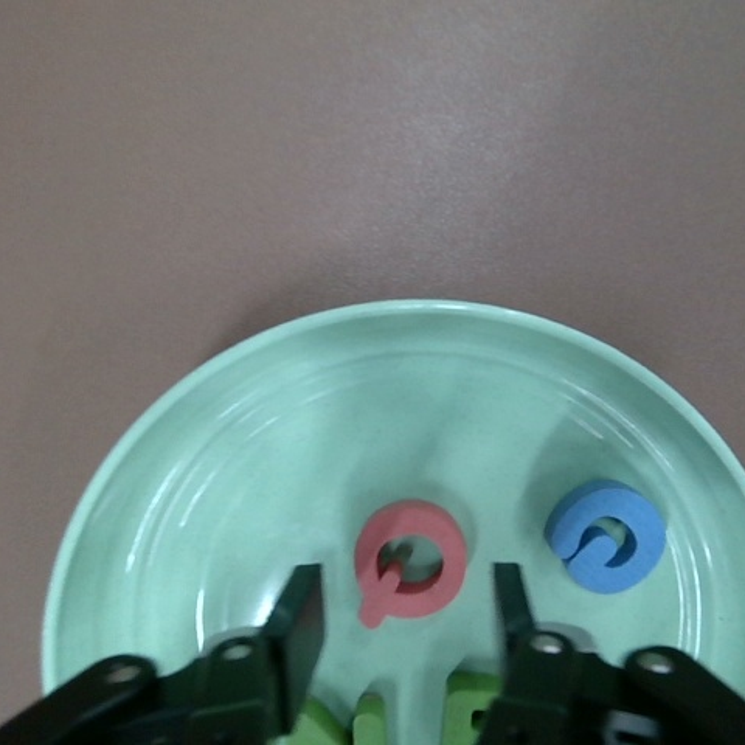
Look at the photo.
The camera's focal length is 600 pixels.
The real width of the blue letter at (604, 536) is roughly three centimetres.
The direct distance between the blue letter at (604, 536) and the red letter at (410, 559) works out to six centimetres.
The range from the camera to the red letter at (410, 559) is eighteen centimetres.
